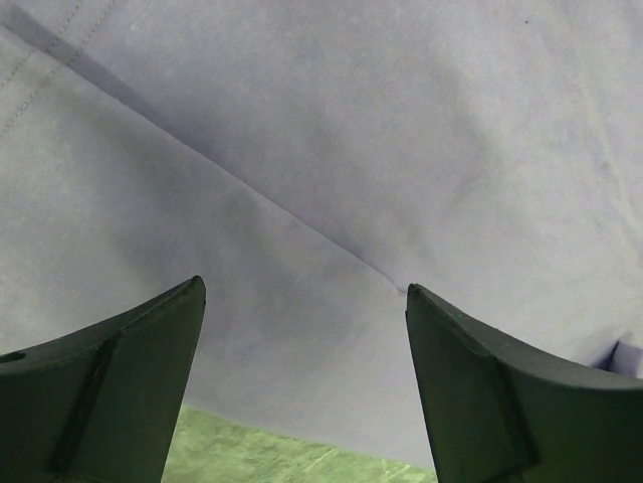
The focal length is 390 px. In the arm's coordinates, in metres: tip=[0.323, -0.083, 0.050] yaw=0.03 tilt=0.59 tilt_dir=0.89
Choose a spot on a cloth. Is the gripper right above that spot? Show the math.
Cloth: at (317, 156)
Spot straight below the gripper: (273, 247)
Error right in the image ≈ 0.021 m
Error up in the image ≈ 0.041 m
Image right, in the arm's axes = (cos(yaw), sin(yaw)) = (cos(0.03), sin(0.03)) = (1.000, 0.030)
Image up, in the arm's axes = (-sin(yaw), cos(yaw)) = (-0.030, 1.000)
Move = error right * image right + error up * image up = 0.021 * (1.000, 0.030) + 0.041 * (-0.030, 1.000) = (0.020, 0.042) m
New position = tip + move = (0.323, -0.083) + (0.020, 0.042) = (0.343, -0.041) m
Length of the move = sqrt(0.020^2 + 0.042^2) = 0.047 m
Lined up (within 0.02 m)? 0.047 >= 0.02, so no
